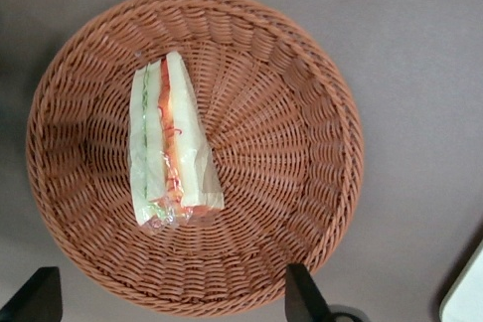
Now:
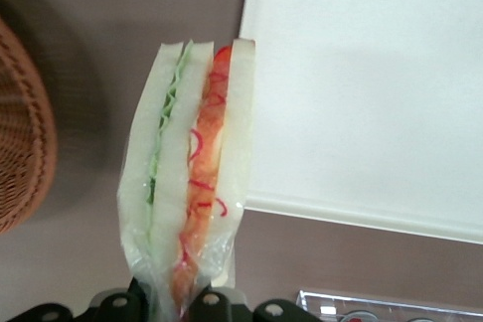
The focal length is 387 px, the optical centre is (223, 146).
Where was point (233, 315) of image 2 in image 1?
on the gripper
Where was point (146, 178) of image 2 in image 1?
moved
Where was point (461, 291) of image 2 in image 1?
out of view
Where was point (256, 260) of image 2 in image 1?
out of view
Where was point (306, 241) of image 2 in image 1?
out of view
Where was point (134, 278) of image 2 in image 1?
on the gripper
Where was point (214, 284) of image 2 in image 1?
on the gripper
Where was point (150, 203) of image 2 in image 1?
moved
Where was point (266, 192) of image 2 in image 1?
out of view
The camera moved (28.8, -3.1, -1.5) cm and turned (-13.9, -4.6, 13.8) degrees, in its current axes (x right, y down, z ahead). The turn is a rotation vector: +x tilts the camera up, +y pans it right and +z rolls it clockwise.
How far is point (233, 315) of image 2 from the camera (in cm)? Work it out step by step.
Match in image 1: it moves with the camera, so can't triangulate
Estimated depth ≈ 11.3 cm
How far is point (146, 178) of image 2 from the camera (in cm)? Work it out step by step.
Match in image 1: it moved, so can't triangulate
Estimated depth ≈ 14.3 cm
